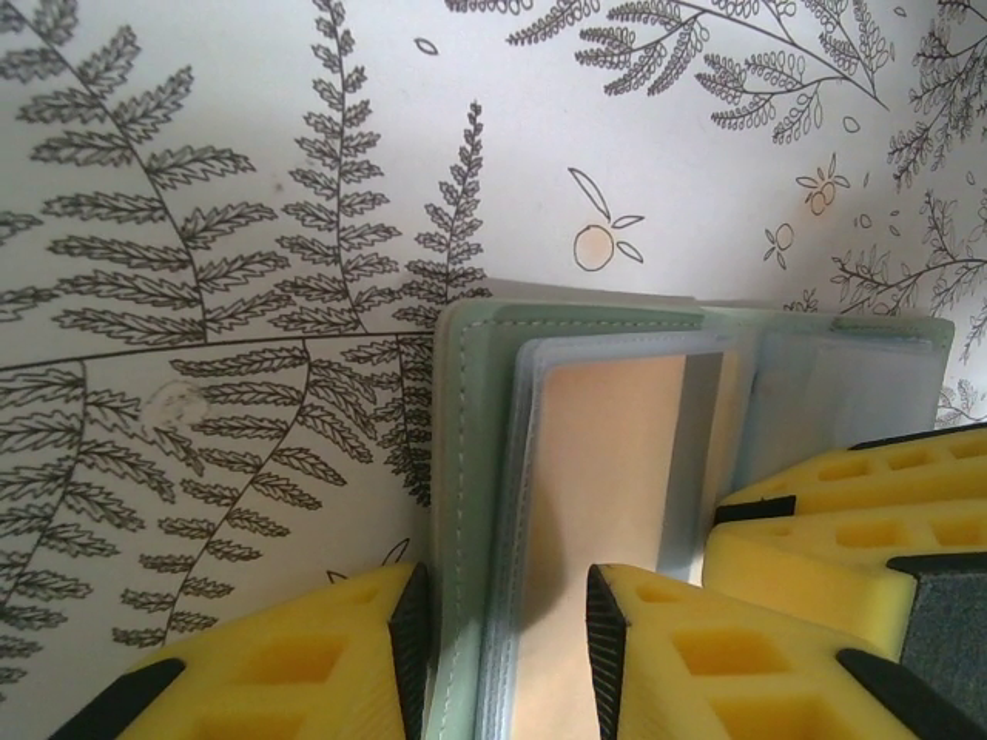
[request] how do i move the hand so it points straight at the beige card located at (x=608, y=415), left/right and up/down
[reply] right by 16 mm, up by 21 mm
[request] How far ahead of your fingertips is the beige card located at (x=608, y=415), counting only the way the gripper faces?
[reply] 18 mm
